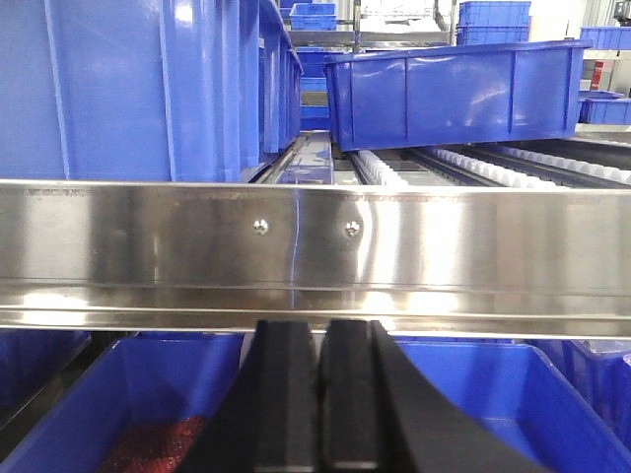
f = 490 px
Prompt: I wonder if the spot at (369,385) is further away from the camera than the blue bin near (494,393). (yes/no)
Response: No

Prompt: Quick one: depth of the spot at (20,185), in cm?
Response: 29.1 cm from the camera.

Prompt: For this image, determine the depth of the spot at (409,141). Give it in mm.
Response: 920 mm or so.

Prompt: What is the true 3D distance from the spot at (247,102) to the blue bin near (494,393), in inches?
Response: Roughly 30.6 in in a straight line.

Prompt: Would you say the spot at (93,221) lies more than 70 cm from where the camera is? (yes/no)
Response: No

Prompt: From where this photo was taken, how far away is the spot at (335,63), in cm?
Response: It's roughly 88.1 cm from the lens.

